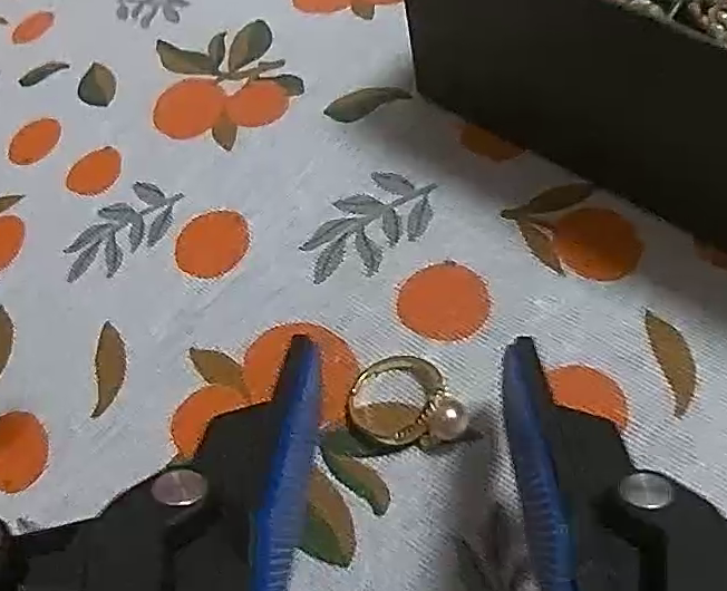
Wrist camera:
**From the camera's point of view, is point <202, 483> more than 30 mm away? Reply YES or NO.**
YES.

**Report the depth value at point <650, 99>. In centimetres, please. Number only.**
13.1

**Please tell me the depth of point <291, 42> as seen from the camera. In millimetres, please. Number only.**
213

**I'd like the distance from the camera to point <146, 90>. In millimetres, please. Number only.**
212

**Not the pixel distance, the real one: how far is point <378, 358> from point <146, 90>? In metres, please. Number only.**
0.126

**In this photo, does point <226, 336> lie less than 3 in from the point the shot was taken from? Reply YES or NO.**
NO.

